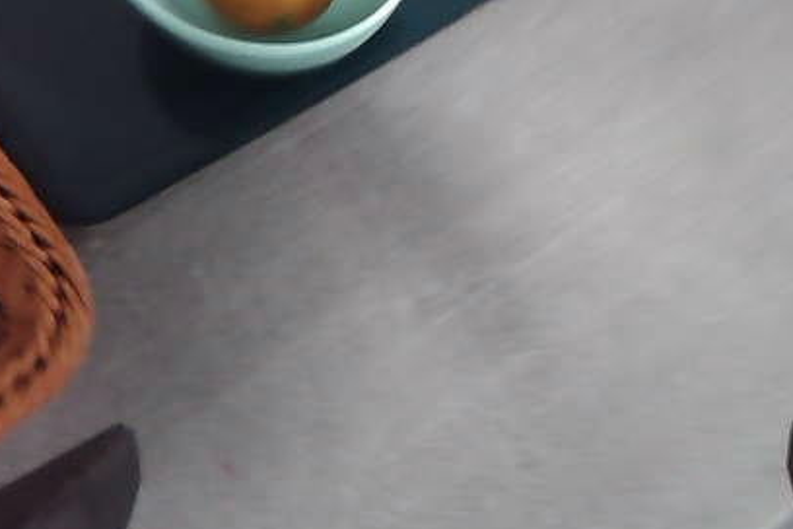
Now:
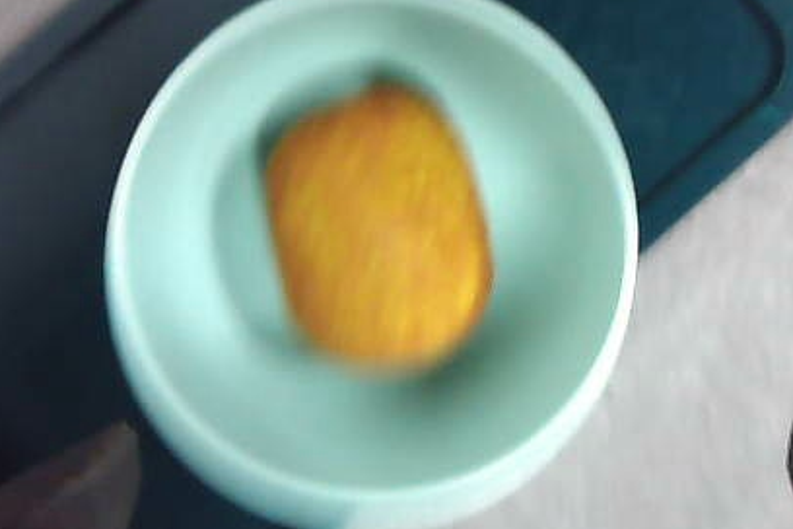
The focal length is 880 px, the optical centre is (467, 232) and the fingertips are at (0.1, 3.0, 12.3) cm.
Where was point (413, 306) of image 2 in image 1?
out of view
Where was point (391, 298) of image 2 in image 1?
out of view
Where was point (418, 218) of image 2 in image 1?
out of view
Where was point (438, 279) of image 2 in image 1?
out of view
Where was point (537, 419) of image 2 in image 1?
[339, 27]
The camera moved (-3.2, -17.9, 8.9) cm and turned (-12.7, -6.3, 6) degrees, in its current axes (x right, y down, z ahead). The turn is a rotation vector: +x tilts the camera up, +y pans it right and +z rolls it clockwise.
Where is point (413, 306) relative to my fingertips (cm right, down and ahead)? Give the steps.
In image 1: out of view, so can't triangulate
Depth ≈ 21.8 cm
Right of the camera = (x − centre x) × depth / focal length = (413 − 467) × 21.8 / 880 = -1.3 cm
Down from the camera = (y − centre y) × depth / focal length = (306 − 232) × 21.8 / 880 = 1.8 cm
Offset = (right, down, depth) − fingertips = (-1.3, 1.8, 21.8) − (0.1, 3.0, 12.3) = (-1.4, -1.2, 9.5) cm
Between the fingers? no
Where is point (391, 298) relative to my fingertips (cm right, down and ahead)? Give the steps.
In image 1: out of view, so can't triangulate
Depth ≈ 21.7 cm
Right of the camera = (x − centre x) × depth / focal length = (391 − 467) × 21.7 / 880 = -1.9 cm
Down from the camera = (y − centre y) × depth / focal length = (298 − 232) × 21.7 / 880 = 1.6 cm
Offset = (right, down, depth) − fingertips = (-1.9, 1.6, 21.7) − (0.1, 3.0, 12.3) = (-2.0, -1.4, 9.4) cm
Between the fingers? no
